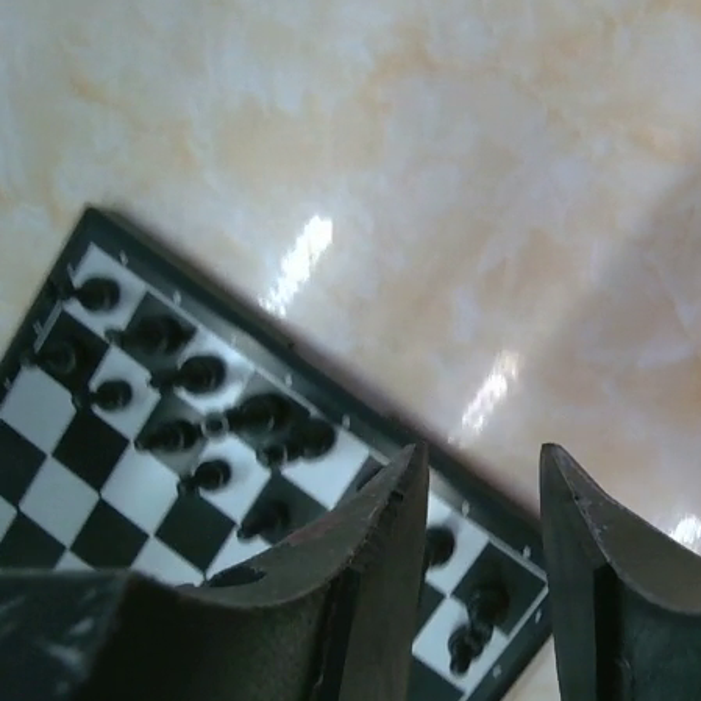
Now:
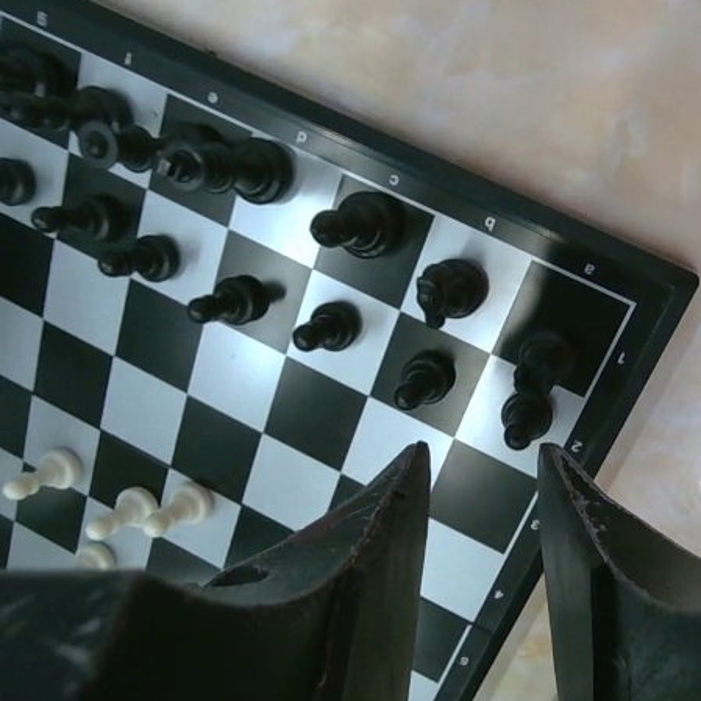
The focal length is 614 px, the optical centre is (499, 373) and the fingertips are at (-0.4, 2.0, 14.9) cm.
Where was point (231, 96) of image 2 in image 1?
[302, 383]
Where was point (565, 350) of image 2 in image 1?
[501, 606]
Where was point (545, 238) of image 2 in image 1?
[499, 524]
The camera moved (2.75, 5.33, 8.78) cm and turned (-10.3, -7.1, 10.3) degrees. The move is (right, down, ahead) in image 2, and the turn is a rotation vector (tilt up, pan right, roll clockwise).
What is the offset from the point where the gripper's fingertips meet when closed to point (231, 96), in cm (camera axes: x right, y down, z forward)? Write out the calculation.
Match in image 1: (302, 383)
Lens distortion: small
Corrected for the turn = (302, 383) rotated by (10.3, 7.1, -10.3) degrees = (377, 301)
Shift in y = 301 − 96 = 205 px
Pixels from centre = 301 − 373 = -72 px
Depth = (focal length × move down − pixels from centre × move ahead) / shift = (614 × 5.33 − (-72) × 8.78) / 205 = (3272.62 − (-632.16)) / 205 = 3904.78 / 205 = 19.0 cm
Right of the camera ≈ -8.4 cm
Down from the camera ≈ -8.7 cm
Offset = (right, down, depth) − fingertips = (-8.4, -8.7, 19.0) − (-0.4, 2.0, 14.9) = (-8.0, -10.7, 4.1) cm
Between the fingers? no
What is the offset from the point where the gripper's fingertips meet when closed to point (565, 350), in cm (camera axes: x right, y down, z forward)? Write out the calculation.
Match in image 1: (501, 606)
Lens distortion: small
Corrected for the turn = (501, 606) rotated by (10.3, 7.1, -10.3) degrees = (606, 478)
Shift in y = 478 − 350 = 128 px
Pixels from centre = 478 − 373 = 105 px
Depth = (focal length × move down − pixels from centre × move ahead) / shift = (614 × 5.33 − 105 × 8.78) / 128 = (3272.62 − 921.9) / 128 = 2350.72 / 128 = 18.4 cm
Right of the camera = (x − centre x) × depth / focal length = (565 − 499) × 18.4 / 614 = 2.0 cm
Down from the camera = (y − centre y) × depth / focal length = (350 − 373) × 18.4 / 614 = -0.7 cm
Offset = (right, down, depth) − fingertips = (2.0, -0.7, 18.4) − (-0.4, 2.0, 14.9) = (2.4, -2.7, 3.5) cm
Between the fingers? no
